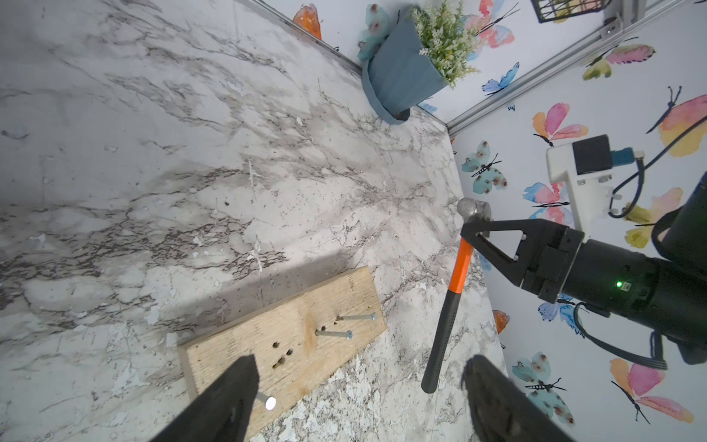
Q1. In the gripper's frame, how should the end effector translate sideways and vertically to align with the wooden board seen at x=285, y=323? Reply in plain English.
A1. It's 6.6 centimeters left and 9.1 centimeters down in the gripper's frame.

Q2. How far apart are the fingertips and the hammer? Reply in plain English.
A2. I'd put it at 22.2 centimeters.

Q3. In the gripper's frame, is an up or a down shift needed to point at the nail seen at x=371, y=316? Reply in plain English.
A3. In the gripper frame, the vertical direction toward the nail seen at x=371, y=316 is down.

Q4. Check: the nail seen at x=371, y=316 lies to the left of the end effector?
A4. No

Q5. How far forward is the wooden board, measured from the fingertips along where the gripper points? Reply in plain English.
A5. Around 10.4 centimeters forward.

